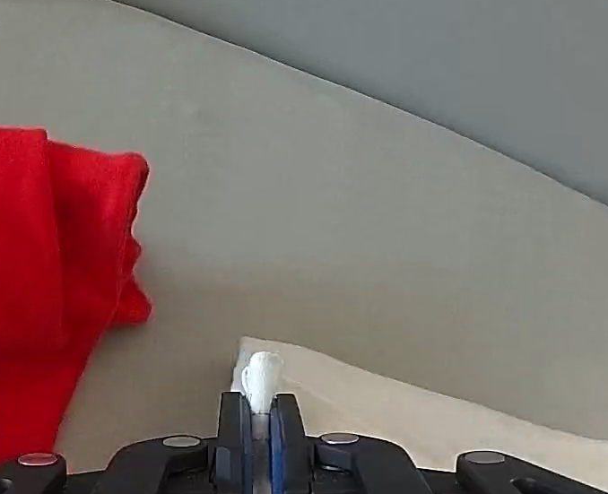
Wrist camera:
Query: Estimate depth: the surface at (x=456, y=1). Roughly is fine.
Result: 0.53 metres
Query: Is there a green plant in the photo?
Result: No
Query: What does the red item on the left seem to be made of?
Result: It seems to be made of soft fabric.
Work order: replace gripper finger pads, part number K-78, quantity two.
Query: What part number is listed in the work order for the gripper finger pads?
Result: The part number listed is K-78.
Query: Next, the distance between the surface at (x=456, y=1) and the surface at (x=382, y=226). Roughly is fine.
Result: 0.24 metres
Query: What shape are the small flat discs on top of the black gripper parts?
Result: Round or oval
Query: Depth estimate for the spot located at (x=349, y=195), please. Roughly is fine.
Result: 0.44 metres
